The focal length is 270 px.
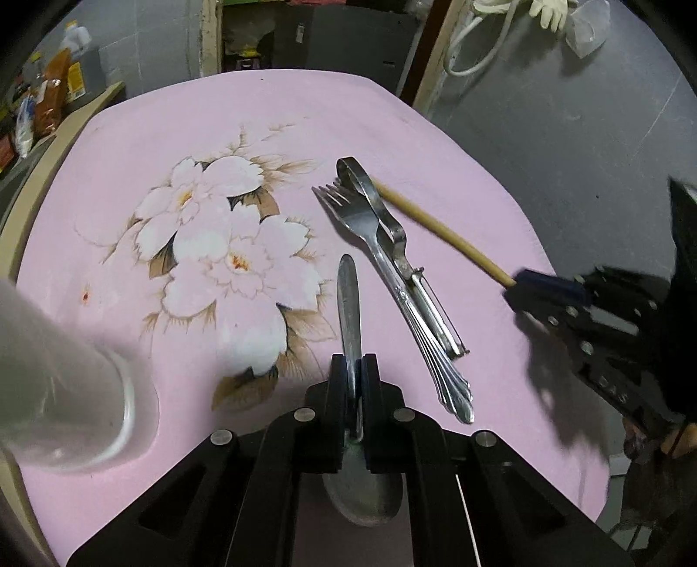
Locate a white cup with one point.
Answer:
[61, 392]

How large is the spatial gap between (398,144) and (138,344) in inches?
10.20

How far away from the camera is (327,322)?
13.3 centimetres

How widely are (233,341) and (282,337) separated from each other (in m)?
0.02

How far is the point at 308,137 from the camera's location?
0.21m

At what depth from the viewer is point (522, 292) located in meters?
0.15

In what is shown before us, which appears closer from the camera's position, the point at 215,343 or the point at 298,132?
the point at 215,343

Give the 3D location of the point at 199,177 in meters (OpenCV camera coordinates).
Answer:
(-0.111, -0.085, 0.160)

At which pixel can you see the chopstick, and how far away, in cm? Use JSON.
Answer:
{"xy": [435, 227], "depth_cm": 17.3}

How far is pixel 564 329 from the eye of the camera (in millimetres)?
121

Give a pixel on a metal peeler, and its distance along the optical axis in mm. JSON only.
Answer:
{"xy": [405, 266], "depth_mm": 155}

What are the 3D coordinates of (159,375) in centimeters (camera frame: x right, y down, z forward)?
(-9.2, 3.9, 10.1)

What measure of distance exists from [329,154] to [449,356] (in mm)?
176

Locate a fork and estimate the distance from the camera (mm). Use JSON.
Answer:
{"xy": [370, 235], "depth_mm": 153}

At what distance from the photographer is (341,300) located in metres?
0.14

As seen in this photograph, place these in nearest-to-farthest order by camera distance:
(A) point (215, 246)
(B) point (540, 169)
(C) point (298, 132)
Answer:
(A) point (215, 246)
(C) point (298, 132)
(B) point (540, 169)

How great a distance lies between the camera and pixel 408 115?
0.27m

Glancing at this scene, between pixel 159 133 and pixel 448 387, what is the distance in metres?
0.33

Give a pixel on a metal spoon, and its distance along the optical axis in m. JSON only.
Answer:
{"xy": [348, 296], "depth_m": 0.142}

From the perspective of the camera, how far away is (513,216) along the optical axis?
0.685ft

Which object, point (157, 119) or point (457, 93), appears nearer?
point (157, 119)

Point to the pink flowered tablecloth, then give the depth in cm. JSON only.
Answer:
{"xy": [392, 122], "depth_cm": 24.8}

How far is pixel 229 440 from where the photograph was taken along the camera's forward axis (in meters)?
0.06
